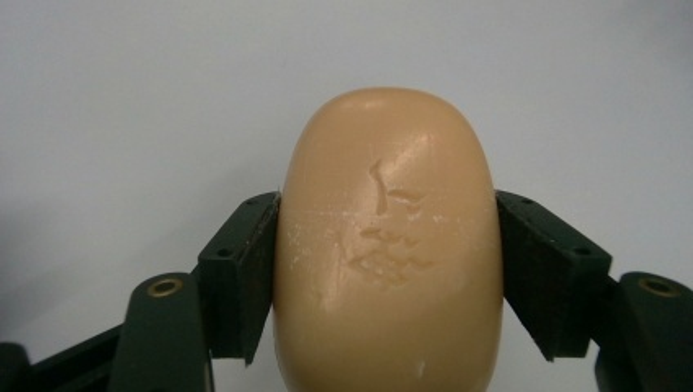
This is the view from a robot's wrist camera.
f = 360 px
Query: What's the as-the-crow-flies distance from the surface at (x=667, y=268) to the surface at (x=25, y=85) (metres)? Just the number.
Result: 0.375
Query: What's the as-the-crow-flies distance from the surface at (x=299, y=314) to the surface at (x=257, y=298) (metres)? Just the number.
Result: 0.010
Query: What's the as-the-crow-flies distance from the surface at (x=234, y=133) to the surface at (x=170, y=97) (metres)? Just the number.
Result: 0.052
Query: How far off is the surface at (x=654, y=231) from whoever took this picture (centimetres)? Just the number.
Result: 18.0
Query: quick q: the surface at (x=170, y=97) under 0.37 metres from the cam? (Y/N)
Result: Y
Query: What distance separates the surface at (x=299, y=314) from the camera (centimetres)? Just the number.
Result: 7.7
